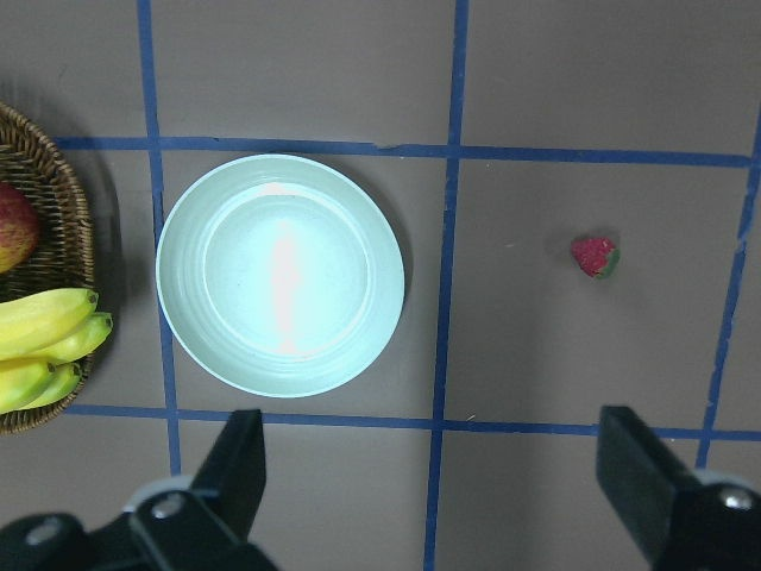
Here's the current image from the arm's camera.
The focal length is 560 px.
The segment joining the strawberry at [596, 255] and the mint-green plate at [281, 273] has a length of 25.1 cm.
